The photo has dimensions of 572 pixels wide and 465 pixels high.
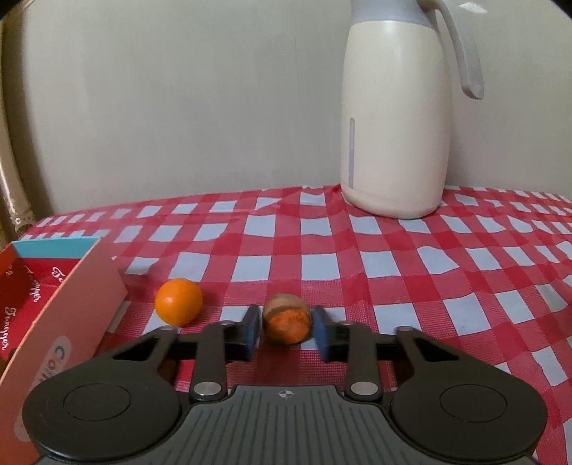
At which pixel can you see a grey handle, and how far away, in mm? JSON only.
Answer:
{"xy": [466, 59], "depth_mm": 139}

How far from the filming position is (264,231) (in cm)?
26.3

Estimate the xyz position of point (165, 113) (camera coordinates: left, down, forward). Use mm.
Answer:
(181, -202, 339)

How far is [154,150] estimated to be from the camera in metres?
0.372

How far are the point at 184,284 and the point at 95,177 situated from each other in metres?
0.399

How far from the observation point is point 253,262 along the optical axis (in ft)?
0.744

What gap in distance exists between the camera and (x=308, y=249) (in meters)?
0.236

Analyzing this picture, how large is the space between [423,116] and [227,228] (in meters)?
0.229

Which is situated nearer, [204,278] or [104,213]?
[204,278]

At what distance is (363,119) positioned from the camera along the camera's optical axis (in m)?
0.234

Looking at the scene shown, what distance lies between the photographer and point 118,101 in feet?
1.060

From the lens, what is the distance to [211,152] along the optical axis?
1.227 ft

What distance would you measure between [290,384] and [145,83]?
0.428m

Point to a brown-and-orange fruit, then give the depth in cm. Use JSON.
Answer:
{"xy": [287, 318], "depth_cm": 13.8}

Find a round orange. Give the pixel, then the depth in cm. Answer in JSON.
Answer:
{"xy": [178, 300], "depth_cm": 15.9}

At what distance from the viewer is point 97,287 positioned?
0.153m

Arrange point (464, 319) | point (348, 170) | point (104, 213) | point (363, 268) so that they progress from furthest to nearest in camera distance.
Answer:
1. point (104, 213)
2. point (348, 170)
3. point (363, 268)
4. point (464, 319)

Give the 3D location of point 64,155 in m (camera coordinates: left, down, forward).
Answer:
(0.434, -0.180, 0.369)

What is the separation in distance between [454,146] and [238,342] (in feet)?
1.373

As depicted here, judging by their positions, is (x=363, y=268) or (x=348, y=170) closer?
(x=363, y=268)
